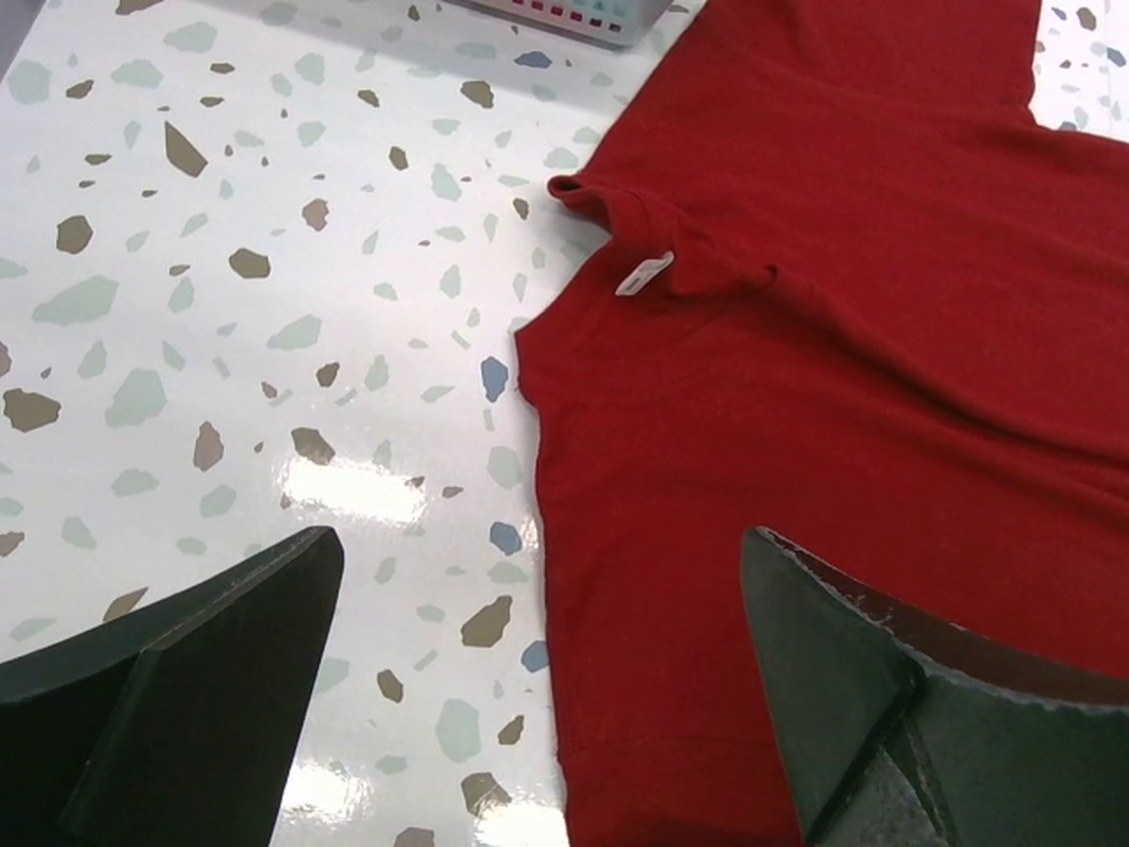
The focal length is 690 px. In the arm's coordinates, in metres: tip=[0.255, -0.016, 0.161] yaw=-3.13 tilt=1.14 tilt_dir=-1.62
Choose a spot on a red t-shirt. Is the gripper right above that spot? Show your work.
Red t-shirt: at (872, 366)
Where the gripper would land: (500, 589)
Offset right in the picture ≈ 0.182 m
Offset up in the picture ≈ 0.111 m
Picture right, in the arm's axes = (cos(yaw), sin(yaw)) = (cos(-3.13), sin(-3.13)) = (-1.000, -0.012)
Picture up, in the arm's axes = (-sin(yaw), cos(yaw)) = (0.012, -1.000)
Move = offset right * picture right + offset up * picture up = 0.182 * (-1.000, -0.012) + 0.111 * (0.012, -1.000) = (-0.181, -0.113) m
New position = tip + move = (0.255, -0.016) + (-0.181, -0.113) = (0.074, -0.129) m
Length of the move = sqrt((-0.181)^2 + (-0.113)^2) = 0.213 m
Lined up (within 0.02 m)? 0.213 >= 0.02, so no
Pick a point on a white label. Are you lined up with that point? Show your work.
White label: at (648, 269)
Where the gripper would land: (500, 589)
Offset right in the picture ≈ 0.059 m
Offset up in the picture ≈ 0.137 m
Picture right, in the arm's axes = (cos(yaw), sin(yaw)) = (cos(-3.13), sin(-3.13)) = (-1.000, -0.012)
Picture up, in the arm's axes = (-sin(yaw), cos(yaw)) = (0.012, -1.000)
Move = offset right * picture right + offset up * picture up = 0.059 * (-1.000, -0.012) + 0.137 * (0.012, -1.000) = (-0.057, -0.138) m
New position = tip + move = (0.255, -0.016) + (-0.057, -0.138) = (0.198, -0.154) m
Length of the move = sqrt((-0.057)^2 + (-0.138)^2) = 0.149 m
Lined up (within 0.02 m)? 0.149 >= 0.02, so no
